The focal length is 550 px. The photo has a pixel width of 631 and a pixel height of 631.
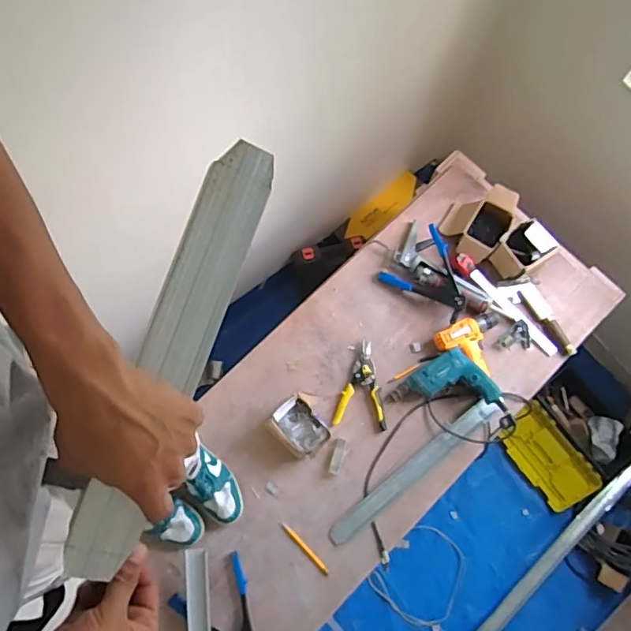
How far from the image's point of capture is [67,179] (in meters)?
1.731

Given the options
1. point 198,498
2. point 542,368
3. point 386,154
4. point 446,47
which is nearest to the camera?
point 198,498

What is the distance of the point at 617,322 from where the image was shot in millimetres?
2111

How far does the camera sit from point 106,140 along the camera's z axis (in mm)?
1688

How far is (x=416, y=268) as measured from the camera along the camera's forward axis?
4.888 ft

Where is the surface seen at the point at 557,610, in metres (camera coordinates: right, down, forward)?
(0.889, 1.083, 2.017)

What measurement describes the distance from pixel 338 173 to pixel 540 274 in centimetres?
78.0

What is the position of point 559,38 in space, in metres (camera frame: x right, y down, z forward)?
(0.700, -0.795, 1.572)

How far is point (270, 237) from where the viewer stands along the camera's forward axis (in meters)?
2.038

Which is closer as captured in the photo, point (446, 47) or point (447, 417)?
point (447, 417)

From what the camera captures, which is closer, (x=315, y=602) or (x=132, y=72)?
(x=315, y=602)

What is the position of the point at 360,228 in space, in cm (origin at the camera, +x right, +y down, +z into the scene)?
(18.3, -35.2, 221.5)

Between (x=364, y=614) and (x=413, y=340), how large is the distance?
3.778 ft

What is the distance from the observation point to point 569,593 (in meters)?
2.021

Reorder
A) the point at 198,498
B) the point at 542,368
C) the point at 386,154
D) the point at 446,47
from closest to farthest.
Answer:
1. the point at 198,498
2. the point at 542,368
3. the point at 446,47
4. the point at 386,154

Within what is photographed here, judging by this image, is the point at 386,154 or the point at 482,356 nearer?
the point at 482,356

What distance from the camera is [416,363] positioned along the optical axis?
146.2 centimetres

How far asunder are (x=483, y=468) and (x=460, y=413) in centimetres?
83.4

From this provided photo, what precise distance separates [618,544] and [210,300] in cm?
213.1

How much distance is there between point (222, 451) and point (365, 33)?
4.050 feet

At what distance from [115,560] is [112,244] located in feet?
4.269

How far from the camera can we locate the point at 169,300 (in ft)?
1.391

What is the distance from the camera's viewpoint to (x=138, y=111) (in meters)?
1.697
